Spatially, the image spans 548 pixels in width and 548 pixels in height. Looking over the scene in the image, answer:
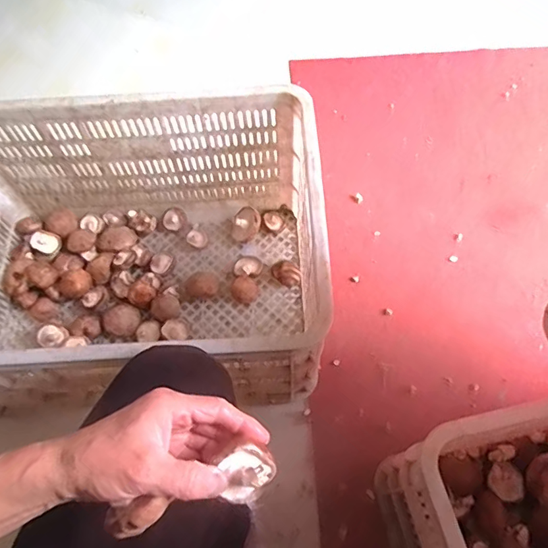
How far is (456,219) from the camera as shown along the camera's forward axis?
3.049 ft

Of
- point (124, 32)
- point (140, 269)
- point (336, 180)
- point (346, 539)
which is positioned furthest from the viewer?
point (124, 32)

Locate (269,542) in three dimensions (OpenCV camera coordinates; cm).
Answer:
(-0.6, 40.0, 69.4)

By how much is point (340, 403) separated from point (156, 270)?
412mm

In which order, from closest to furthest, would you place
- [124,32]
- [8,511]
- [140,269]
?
[8,511] → [140,269] → [124,32]

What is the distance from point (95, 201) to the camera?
0.90 meters

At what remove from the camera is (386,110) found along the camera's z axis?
1.05 metres

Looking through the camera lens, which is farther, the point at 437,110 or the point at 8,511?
the point at 437,110

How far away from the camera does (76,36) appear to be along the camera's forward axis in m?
1.29

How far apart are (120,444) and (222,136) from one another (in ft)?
1.86

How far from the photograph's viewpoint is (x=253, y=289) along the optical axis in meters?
0.85

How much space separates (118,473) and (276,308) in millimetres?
569

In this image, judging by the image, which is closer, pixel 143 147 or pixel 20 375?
pixel 20 375

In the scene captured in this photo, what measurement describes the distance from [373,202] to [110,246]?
0.53m

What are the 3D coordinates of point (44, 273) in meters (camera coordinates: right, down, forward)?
(-0.404, -0.002, 0.819)

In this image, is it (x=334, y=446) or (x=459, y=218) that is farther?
(x=459, y=218)

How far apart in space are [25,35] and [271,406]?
116.2cm

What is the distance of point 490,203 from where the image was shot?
0.94m

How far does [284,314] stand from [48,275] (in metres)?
0.43

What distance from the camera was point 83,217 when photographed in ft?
2.97

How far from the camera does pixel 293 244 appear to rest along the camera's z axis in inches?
35.97

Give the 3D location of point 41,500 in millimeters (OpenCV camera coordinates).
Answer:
(-153, 150, 308)

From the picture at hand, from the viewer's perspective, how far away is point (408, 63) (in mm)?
1129
